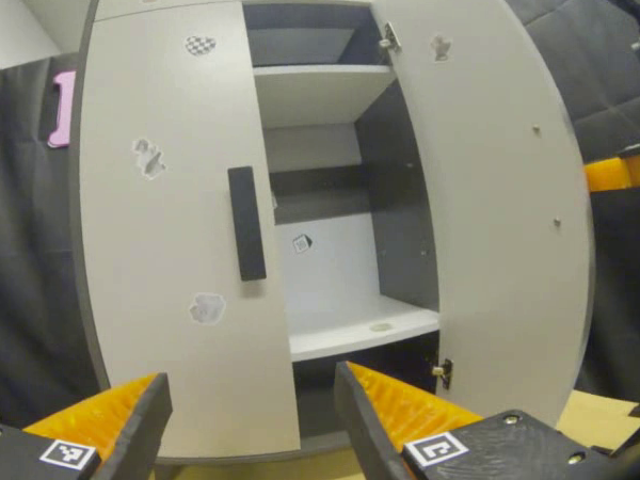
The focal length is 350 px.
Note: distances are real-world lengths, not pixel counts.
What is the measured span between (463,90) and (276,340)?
45.1cm

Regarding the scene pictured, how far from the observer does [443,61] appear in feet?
1.29

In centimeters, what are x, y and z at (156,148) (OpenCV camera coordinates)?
(-22.1, -14.0, 41.0)

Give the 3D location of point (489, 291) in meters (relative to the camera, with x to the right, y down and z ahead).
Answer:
(0.231, 0.083, 0.419)

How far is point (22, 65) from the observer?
2.553 ft

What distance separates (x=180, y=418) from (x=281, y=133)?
0.64 m

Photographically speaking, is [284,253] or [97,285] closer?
[97,285]

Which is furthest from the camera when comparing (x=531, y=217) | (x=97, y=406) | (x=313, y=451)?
(x=313, y=451)

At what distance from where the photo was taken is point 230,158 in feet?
1.42

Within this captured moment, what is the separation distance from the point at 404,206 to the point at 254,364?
15.49 inches

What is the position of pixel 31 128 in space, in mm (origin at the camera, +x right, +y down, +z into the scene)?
(-972, -419, 795)

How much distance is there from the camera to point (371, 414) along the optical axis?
111 mm

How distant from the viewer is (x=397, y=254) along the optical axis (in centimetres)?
66.8

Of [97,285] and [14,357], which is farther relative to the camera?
[14,357]

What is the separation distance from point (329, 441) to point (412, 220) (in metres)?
0.45

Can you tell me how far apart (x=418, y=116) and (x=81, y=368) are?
121.6cm

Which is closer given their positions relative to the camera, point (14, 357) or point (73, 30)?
point (14, 357)

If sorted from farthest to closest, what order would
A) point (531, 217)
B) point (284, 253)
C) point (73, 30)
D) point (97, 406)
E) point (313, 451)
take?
point (73, 30), point (284, 253), point (313, 451), point (531, 217), point (97, 406)

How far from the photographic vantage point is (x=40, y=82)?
0.81 metres

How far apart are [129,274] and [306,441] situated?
41.2 centimetres

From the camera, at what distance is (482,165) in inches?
15.49

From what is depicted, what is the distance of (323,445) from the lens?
0.48m

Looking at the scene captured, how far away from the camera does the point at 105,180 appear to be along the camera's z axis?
1.287 ft
